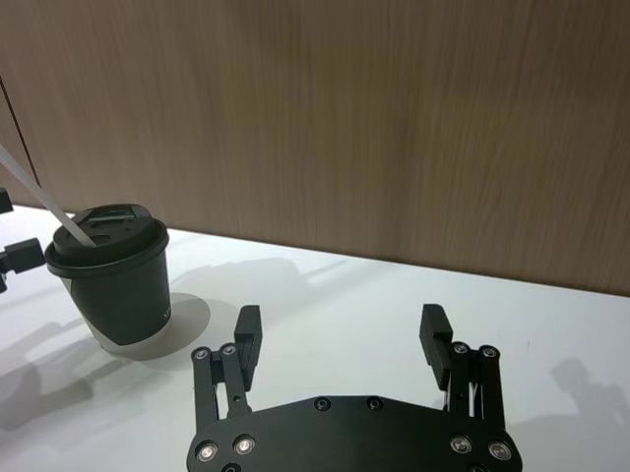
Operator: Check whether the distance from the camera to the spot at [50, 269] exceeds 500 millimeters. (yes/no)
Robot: no
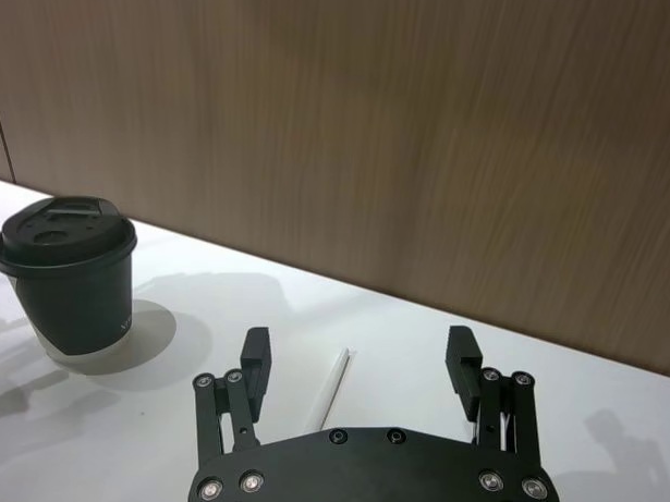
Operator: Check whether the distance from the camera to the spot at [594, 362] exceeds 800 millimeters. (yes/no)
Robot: no
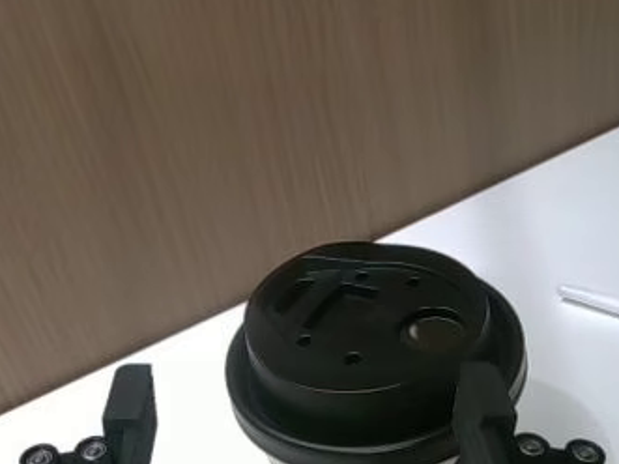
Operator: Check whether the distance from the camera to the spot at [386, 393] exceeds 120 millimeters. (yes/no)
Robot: yes
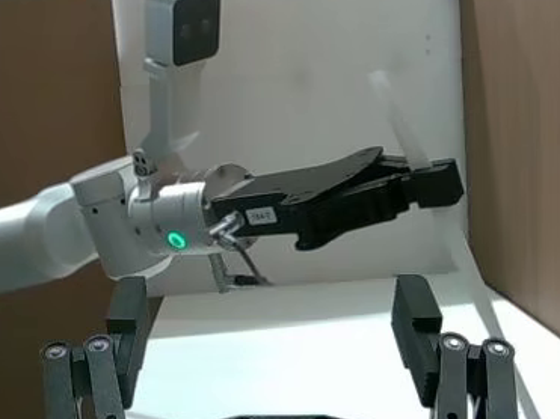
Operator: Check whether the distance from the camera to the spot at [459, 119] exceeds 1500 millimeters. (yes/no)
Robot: no
